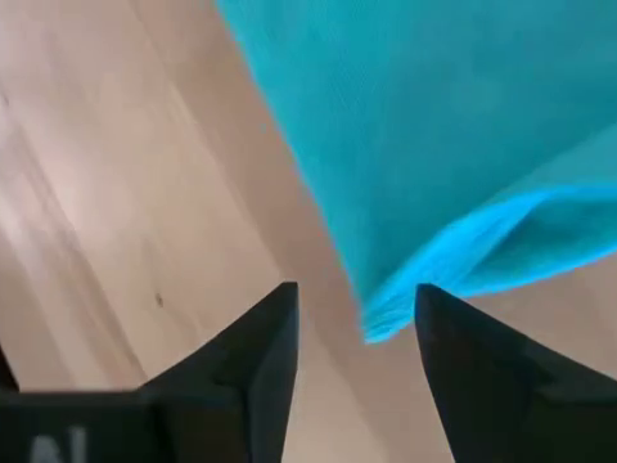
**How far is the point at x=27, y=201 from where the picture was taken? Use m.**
0.235 m

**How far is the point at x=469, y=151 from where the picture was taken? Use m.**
0.135 m

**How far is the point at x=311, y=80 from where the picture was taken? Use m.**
0.157 m

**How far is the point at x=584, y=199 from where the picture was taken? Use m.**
0.123 m

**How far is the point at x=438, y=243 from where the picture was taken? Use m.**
0.124 m

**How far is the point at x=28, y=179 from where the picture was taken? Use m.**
0.234 m

